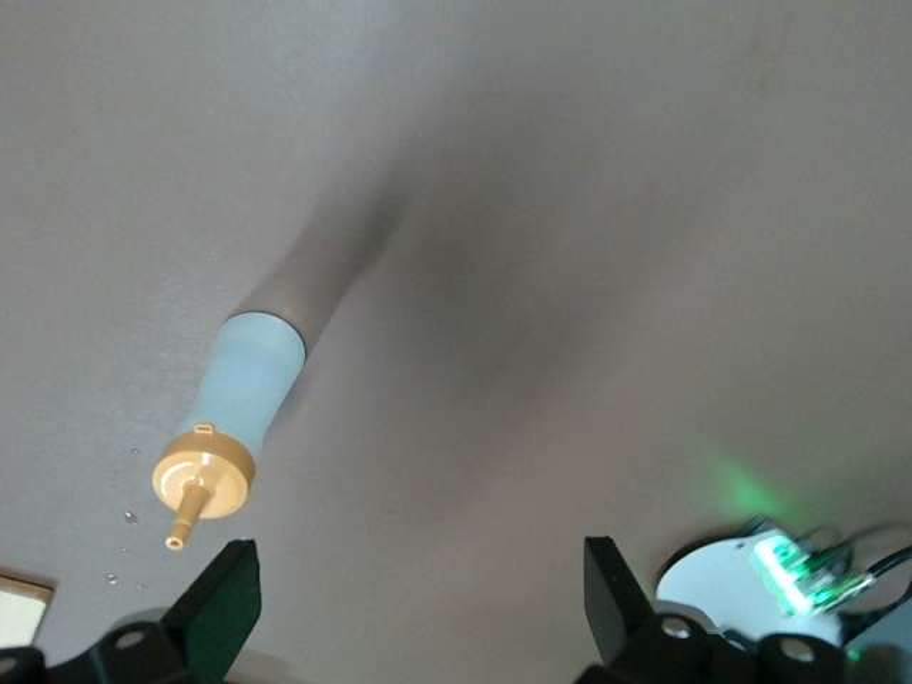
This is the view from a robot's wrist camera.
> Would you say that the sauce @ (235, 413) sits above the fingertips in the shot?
yes
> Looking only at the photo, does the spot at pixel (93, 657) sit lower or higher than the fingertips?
lower
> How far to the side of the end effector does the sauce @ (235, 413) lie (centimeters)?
left by 13
